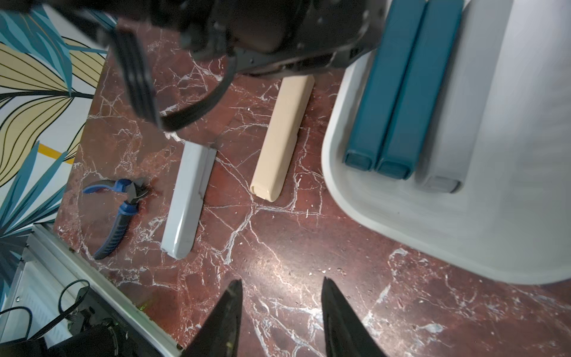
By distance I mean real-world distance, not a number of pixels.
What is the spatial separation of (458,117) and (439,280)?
13.4 centimetres

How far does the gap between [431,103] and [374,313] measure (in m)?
0.186

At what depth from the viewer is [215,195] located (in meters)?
0.274

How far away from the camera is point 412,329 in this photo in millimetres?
185

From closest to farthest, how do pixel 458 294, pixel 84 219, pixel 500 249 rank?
pixel 500 249, pixel 458 294, pixel 84 219

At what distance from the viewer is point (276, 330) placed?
0.747 feet

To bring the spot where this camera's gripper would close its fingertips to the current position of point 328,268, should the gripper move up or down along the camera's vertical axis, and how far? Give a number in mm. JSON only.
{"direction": "down", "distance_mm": 42}

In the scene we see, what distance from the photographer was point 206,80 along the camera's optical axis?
0.981ft

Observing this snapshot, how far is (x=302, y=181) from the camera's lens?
234mm

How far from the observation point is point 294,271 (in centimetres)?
22.7

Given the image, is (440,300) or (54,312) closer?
(440,300)

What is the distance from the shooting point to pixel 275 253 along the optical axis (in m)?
0.237

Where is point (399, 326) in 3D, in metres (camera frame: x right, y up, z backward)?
(0.112, -0.132, -0.188)

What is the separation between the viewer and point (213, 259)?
0.871ft

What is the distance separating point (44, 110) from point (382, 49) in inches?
23.06

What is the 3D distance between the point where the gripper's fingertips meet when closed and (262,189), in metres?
0.130

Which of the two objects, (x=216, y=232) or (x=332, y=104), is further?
(x=216, y=232)

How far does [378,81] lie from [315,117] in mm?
77

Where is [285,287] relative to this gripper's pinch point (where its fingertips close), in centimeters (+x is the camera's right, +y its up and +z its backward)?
(0.4, -6.8, -13.3)

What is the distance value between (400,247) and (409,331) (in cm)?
7.1

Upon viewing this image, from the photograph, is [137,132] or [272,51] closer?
[272,51]

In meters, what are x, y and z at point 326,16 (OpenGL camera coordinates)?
(0.019, 0.061, -0.082)

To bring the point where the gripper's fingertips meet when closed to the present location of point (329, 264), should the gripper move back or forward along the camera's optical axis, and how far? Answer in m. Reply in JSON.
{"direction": "forward", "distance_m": 0.120}

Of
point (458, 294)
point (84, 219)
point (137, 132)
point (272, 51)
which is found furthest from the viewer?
point (84, 219)

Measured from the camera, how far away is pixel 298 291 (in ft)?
0.733

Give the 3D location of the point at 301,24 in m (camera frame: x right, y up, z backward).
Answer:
(0.009, 0.064, -0.090)
